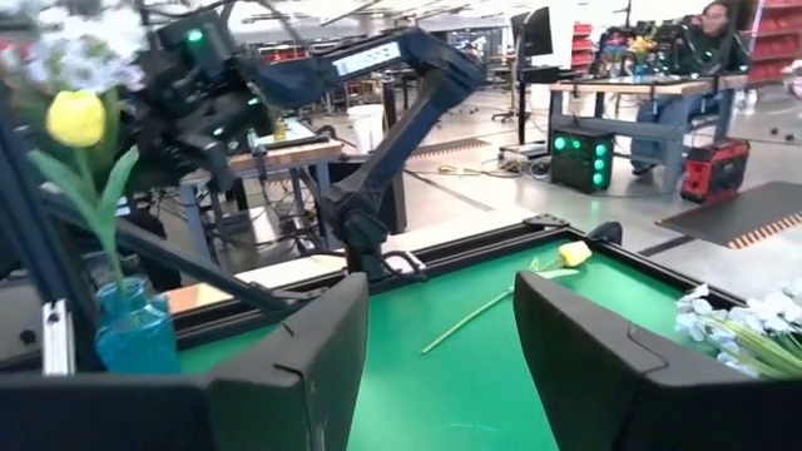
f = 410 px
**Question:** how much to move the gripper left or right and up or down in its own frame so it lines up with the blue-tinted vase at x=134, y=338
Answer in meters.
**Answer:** left: 0.284 meters, then down: 0.203 meters

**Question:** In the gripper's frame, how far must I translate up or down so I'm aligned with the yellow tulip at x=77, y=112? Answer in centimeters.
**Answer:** up: 2.4 centimeters

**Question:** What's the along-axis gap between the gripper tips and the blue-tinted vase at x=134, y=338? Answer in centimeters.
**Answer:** 24.9 centimeters

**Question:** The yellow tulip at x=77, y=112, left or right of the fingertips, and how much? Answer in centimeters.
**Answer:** left: 28.1 centimeters

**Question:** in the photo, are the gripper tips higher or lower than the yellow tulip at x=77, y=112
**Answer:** lower

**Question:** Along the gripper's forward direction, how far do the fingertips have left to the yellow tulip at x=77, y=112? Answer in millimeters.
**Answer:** 251 millimeters

